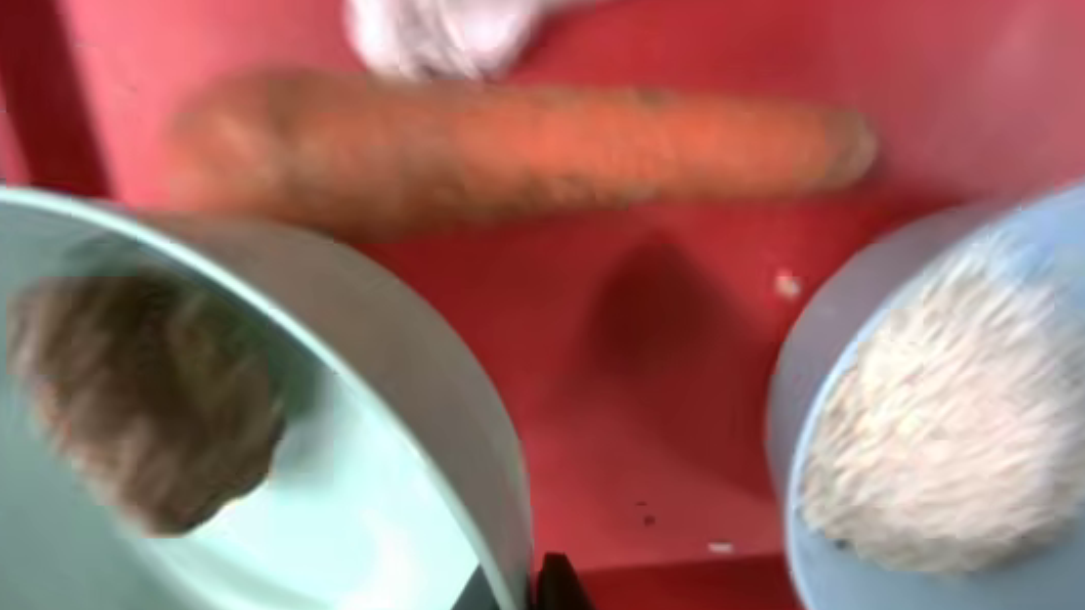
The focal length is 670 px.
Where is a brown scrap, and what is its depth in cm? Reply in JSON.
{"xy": [144, 400], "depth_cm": 10.7}
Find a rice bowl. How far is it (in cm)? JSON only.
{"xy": [983, 453], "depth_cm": 16.4}
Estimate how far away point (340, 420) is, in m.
0.118
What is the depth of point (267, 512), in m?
0.127
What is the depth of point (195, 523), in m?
0.112
